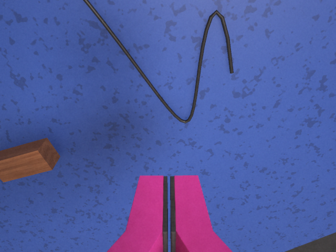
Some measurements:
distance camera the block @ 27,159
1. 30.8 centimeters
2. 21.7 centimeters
1
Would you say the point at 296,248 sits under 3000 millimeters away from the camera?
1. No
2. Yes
2
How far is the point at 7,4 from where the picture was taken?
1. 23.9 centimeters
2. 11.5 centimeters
1
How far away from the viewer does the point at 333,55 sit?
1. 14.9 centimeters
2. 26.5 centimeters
2
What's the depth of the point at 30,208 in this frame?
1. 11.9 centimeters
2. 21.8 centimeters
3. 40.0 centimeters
3
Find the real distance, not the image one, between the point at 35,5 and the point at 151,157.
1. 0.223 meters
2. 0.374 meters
1
